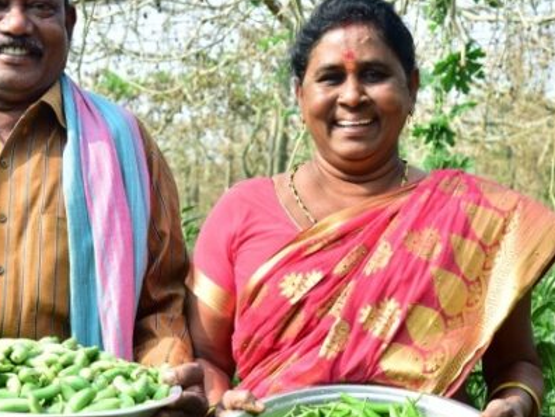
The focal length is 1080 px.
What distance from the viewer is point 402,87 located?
2.43 m

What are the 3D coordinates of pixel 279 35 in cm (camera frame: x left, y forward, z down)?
(-1, 621, -98)

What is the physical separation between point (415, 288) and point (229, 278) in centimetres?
42

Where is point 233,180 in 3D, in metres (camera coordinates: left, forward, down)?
(0.56, 13.54, -0.35)

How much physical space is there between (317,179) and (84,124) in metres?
0.58

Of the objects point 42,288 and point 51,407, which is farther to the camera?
point 42,288

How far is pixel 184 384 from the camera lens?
2083 mm

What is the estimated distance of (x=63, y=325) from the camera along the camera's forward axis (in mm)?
2241

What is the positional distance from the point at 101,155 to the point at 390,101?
2.10 ft

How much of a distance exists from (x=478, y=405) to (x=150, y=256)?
1.30 m

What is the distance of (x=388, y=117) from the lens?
240cm

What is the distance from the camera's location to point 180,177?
13991 millimetres

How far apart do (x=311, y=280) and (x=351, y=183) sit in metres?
0.29

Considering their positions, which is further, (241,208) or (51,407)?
(241,208)

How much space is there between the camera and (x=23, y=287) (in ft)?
7.14

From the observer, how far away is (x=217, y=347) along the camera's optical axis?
2.46 meters

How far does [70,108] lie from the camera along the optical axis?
7.55 feet

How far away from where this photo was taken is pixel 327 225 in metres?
2.43

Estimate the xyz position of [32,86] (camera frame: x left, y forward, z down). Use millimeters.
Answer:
(511, 2231, -255)
